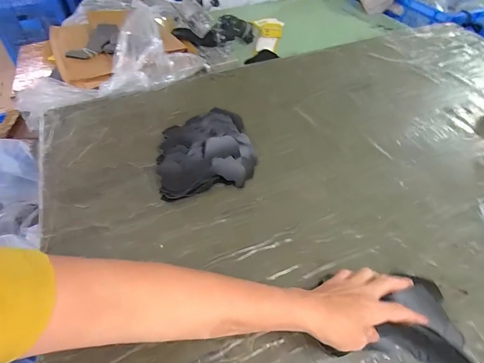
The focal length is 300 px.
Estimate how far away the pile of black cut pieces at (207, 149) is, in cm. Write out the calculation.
Opposite edges: (156, 171), (254, 151)
Actual span ≈ 18.4 cm
Span in the image = √((254 - 156)² + (171 - 151)²) = 100 px
Distance from the camera = focal length × actual span / span in the image = 300 × 18.4 / 100 = 55.2 cm
